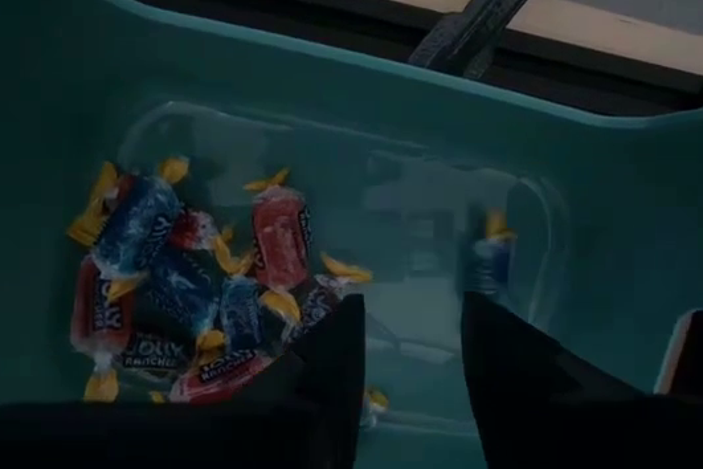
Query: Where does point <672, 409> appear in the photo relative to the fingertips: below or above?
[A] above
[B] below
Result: B
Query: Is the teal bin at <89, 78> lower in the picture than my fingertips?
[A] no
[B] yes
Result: A
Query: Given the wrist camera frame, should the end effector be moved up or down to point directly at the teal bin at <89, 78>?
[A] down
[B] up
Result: B
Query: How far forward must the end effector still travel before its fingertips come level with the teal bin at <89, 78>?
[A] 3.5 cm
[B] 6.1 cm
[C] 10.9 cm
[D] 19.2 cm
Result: A
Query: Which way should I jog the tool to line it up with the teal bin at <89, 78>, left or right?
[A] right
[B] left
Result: B
